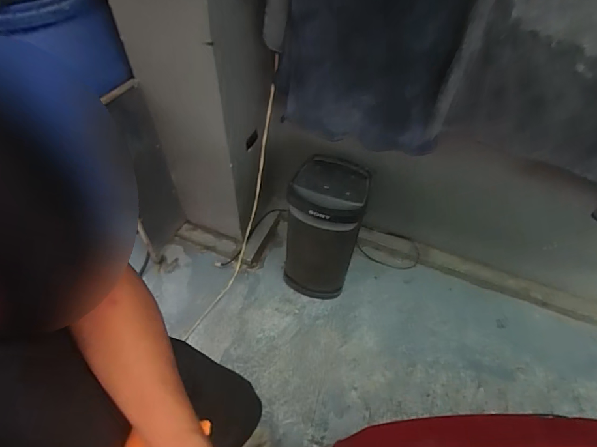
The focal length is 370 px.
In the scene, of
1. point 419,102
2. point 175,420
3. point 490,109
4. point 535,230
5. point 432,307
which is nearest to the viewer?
point 175,420

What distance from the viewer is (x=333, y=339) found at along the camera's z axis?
1567mm

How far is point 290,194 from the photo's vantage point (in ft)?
4.13

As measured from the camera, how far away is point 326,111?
112.0 centimetres

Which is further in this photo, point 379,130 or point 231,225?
point 231,225

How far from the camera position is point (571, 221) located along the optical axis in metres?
1.39

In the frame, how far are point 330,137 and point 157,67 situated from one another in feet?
1.91

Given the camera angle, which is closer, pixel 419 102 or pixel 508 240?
pixel 419 102

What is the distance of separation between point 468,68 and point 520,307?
1307mm

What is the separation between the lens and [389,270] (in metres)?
1.80

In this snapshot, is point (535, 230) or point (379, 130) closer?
point (379, 130)

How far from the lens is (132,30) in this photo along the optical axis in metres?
1.10

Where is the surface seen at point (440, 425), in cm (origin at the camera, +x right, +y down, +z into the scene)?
(28.5, 40.4, 71.3)

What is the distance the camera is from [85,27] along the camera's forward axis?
1139mm

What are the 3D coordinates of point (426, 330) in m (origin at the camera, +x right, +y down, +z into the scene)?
(0.577, 0.482, 1.606)

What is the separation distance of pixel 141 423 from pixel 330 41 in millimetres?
881

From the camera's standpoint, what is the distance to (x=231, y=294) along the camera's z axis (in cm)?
170.6

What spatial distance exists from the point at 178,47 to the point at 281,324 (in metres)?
1.13

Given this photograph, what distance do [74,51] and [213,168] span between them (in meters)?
0.56

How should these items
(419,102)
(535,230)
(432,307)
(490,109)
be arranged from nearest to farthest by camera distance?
1. (490,109)
2. (419,102)
3. (535,230)
4. (432,307)

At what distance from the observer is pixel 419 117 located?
1.03 m

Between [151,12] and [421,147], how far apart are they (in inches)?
33.69

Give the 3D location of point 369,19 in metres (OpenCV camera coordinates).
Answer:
(0.163, -0.464, 0.823)
